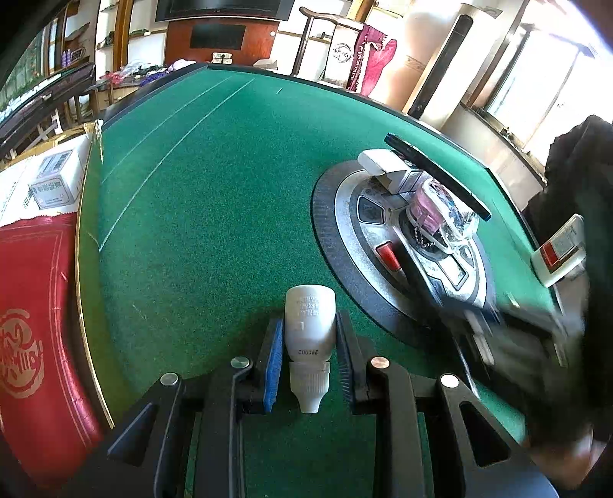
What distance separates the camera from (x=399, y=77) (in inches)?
58.07

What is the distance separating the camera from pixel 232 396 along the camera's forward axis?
0.193ft

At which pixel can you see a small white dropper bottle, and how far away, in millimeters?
(310, 318), 105 millimeters

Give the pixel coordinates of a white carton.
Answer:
[54, 180]

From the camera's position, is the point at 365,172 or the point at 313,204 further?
the point at 365,172

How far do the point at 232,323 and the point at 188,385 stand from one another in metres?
0.059

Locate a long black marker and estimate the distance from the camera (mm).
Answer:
(437, 176), 211 mm

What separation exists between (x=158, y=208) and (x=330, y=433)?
0.189m

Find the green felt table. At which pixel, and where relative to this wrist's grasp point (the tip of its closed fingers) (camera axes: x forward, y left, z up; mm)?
(215, 192), offset (42, 73, 88)

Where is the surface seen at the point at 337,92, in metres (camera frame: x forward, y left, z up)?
(0.429, -0.068, 0.375)

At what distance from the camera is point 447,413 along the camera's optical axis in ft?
0.158

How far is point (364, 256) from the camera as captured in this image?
0.176 meters

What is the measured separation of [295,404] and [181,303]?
8.5 centimetres

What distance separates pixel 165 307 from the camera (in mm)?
116

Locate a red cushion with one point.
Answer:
(35, 326)

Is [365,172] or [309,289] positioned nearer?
[309,289]

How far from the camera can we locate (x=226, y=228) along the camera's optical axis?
0.514ft

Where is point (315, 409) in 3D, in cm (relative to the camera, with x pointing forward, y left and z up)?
(9.6, -0.4, -7.2)

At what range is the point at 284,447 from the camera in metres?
0.093

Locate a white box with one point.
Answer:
[387, 167]

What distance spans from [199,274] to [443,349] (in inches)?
7.01

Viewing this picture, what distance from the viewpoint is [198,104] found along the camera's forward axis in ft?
0.827

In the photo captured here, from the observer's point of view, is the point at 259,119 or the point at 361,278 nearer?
the point at 361,278
